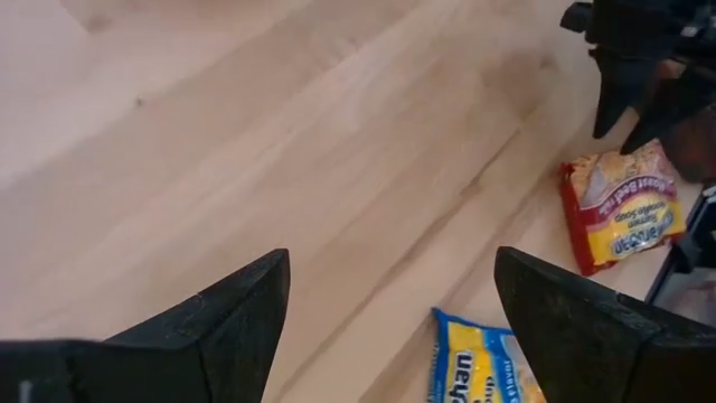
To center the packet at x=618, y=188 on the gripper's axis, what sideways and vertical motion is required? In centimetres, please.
22.4 cm to the right, then 4.3 cm down.
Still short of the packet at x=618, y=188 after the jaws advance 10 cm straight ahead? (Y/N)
Y.
